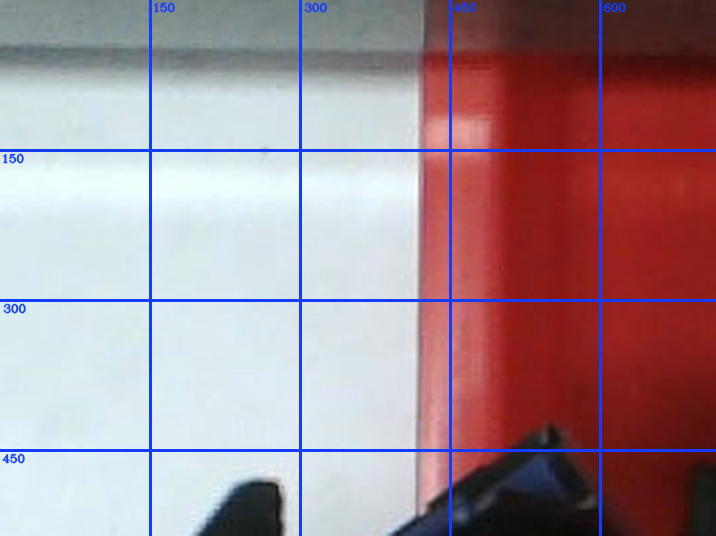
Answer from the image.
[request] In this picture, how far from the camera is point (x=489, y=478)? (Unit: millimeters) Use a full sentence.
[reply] Point (x=489, y=478) sits 116 millimetres from the camera.
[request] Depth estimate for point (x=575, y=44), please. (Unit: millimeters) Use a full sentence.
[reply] The depth of point (x=575, y=44) is 196 millimetres.
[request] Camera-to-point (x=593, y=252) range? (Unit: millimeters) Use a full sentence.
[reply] The camera sees point (x=593, y=252) at a depth of 234 millimetres.
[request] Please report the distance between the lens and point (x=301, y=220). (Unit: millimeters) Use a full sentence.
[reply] Point (x=301, y=220) lies at roughly 246 millimetres from the camera.
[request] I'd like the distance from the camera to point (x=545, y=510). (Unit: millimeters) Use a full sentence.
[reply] In this image, the depth of point (x=545, y=510) is roughly 111 millimetres.
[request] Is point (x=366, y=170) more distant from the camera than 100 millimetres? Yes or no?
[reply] Yes.
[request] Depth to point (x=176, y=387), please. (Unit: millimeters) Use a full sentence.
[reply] The camera is separated from point (x=176, y=387) by 246 millimetres.
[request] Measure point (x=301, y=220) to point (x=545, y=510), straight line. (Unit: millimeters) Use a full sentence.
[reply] As the crow flies, point (x=301, y=220) to point (x=545, y=510) is 141 millimetres.
